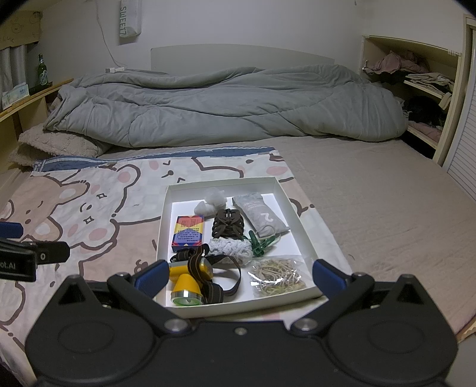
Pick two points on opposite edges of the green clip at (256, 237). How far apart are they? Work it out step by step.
True span ≈ 4.4 cm
Edges: (249, 231), (266, 246)
Span in the image = √((266 − 249)² + (246 − 231)²) = 23 px
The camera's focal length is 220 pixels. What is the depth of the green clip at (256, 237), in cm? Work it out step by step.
Distance = focal length × true span / span in the image = 220 × 4.4 / 23 = 42.1 cm
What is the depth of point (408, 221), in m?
0.504
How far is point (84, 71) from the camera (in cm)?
94.0
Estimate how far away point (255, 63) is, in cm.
113.1
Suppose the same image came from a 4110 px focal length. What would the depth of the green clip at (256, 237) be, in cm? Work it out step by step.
Distance = focal length × true span / span in the image = 4110 × 4.4 / 23 = 786.3 cm
